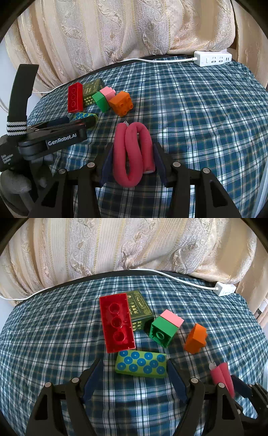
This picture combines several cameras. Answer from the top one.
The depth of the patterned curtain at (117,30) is twenty-six centimetres.
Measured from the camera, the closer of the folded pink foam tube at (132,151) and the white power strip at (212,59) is the folded pink foam tube.
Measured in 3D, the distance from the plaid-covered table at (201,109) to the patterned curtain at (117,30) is thirty-six centimetres.
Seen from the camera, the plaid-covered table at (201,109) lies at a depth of fifteen centimetres.
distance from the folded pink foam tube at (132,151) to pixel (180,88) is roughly sixteen centimetres
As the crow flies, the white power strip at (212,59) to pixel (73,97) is forty centimetres.
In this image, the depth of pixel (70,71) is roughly forty centimetres.
